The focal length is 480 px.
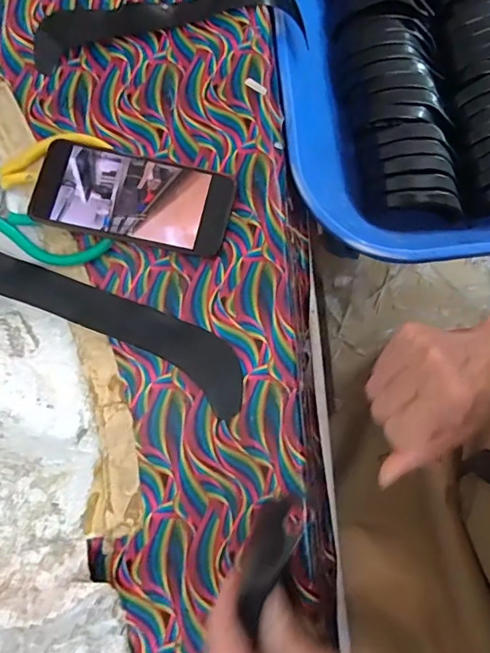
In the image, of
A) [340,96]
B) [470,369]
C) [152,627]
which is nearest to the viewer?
[470,369]

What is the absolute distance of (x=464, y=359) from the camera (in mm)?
287

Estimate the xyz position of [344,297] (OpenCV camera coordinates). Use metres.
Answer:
(0.236, -0.076, 1.083)

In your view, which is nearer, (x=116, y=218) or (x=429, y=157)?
(x=116, y=218)

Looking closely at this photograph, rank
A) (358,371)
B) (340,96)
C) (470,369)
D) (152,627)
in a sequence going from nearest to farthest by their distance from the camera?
(470,369), (152,627), (340,96), (358,371)

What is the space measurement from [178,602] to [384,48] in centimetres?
60.7

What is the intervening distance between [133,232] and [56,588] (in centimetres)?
27.4

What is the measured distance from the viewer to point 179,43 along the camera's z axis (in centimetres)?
45.2

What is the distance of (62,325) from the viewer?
1.503 feet

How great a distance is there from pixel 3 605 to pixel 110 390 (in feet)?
0.507

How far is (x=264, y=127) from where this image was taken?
0.427 meters

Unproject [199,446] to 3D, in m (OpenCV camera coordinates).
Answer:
(-0.030, 0.092, 0.424)

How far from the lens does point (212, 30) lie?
0.446 m

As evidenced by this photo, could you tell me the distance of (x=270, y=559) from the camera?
295 millimetres

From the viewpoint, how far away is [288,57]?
49.0cm

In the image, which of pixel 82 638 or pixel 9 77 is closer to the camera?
pixel 82 638

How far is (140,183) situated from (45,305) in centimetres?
13.0

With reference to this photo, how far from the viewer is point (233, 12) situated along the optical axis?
442mm

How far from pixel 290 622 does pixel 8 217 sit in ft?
1.282

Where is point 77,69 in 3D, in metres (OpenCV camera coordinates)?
(-0.155, -0.251, 0.474)

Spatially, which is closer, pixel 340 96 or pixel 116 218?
pixel 116 218

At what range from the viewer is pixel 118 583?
16.95 inches

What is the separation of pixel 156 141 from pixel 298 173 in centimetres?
13.7
